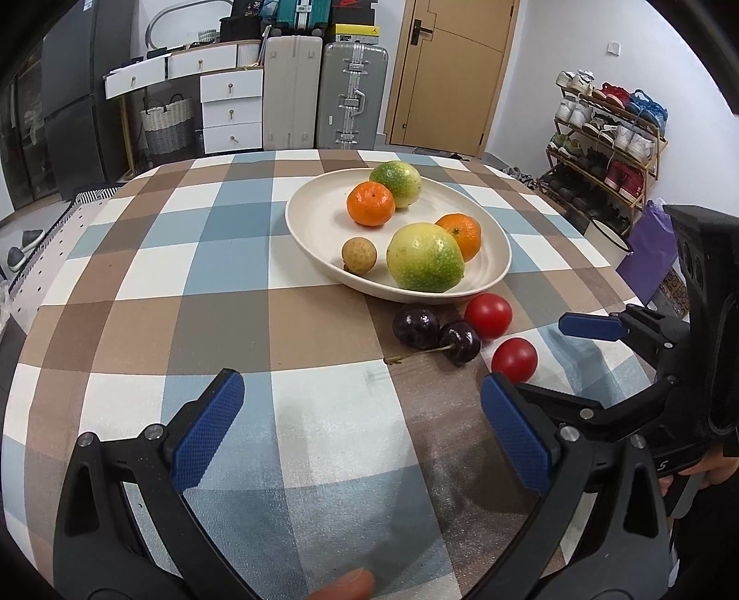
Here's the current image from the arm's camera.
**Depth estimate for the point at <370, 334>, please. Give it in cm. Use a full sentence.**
The depth of the point at <370, 334> is 18.8 cm.

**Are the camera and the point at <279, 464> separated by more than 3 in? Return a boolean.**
true

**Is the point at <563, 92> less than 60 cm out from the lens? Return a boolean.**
false

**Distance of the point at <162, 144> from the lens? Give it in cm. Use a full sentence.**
From the viewpoint of this photo, the point at <162, 144> is 146.5 cm away.

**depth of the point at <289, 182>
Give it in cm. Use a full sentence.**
The camera sees the point at <289, 182> at a depth of 33.8 cm.

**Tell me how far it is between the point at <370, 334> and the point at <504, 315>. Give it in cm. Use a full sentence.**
The 3D distance between the point at <370, 334> and the point at <504, 315> comes to 9.1 cm.

